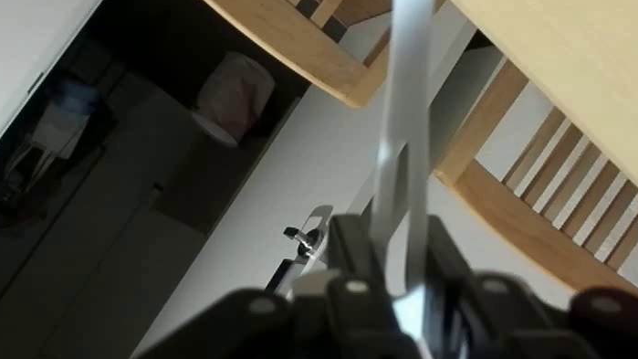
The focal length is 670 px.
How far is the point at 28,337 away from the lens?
4623 mm

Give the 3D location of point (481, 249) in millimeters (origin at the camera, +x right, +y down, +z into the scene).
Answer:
(370, 162, 1565)

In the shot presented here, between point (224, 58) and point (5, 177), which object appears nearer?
point (5, 177)

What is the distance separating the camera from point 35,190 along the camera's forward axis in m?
3.604

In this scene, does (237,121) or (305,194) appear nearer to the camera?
(305,194)

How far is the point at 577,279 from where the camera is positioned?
110.4 cm

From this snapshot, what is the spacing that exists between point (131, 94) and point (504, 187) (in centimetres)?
405.7

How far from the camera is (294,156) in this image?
2422mm

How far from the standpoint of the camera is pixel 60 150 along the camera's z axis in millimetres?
3586

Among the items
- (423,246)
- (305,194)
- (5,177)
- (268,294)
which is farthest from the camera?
(5,177)

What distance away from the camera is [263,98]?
3833 mm

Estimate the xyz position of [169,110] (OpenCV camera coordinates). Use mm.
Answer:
(-1086, -496, 4791)

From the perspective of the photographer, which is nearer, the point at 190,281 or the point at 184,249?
the point at 190,281

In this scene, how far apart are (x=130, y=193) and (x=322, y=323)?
15.906ft

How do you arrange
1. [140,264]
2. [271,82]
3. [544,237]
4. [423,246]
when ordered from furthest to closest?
[140,264], [271,82], [544,237], [423,246]

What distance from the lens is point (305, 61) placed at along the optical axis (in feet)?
2.975

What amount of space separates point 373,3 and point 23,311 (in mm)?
3438

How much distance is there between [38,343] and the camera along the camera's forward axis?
465.1 centimetres

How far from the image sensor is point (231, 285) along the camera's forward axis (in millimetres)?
2116

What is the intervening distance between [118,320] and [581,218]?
429.5 cm

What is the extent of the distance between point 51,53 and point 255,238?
0.947 metres

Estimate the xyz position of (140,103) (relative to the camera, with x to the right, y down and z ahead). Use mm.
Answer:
(-1284, -544, 4730)

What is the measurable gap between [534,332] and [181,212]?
4872 mm
